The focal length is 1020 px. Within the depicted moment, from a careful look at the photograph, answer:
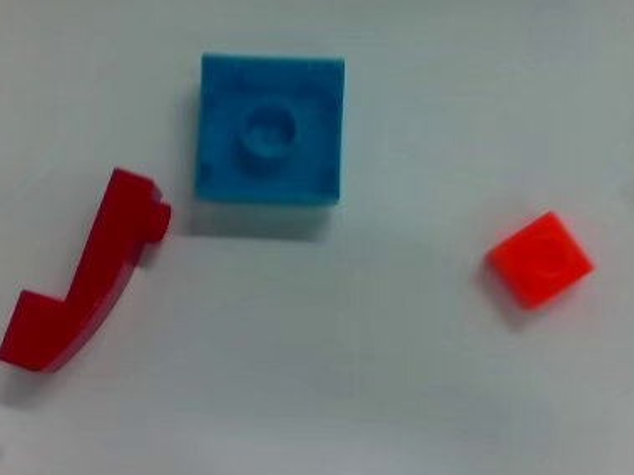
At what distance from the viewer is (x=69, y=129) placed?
0.23 m

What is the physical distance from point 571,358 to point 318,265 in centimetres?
5.8

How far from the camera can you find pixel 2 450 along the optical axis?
0.725ft

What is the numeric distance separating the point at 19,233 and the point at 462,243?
0.10 m

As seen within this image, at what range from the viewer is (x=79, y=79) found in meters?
0.23

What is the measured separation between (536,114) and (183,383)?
0.325ft

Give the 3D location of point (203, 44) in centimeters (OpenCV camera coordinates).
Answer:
(-2.6, -4.5, 23.4)

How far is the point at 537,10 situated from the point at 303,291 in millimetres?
83

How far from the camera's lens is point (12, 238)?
0.23 meters

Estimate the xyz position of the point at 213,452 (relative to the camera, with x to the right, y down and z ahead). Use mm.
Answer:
(-22, 47, 221)

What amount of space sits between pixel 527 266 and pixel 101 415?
98 mm

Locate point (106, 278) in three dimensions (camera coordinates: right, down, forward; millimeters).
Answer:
(-44, 9, 212)

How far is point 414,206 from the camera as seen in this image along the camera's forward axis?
0.23m

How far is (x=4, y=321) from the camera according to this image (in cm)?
22.5

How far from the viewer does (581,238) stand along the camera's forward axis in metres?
0.23

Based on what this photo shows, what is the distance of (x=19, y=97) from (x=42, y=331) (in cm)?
5.7

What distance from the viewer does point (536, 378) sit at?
0.22m

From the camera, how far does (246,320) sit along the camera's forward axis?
225mm
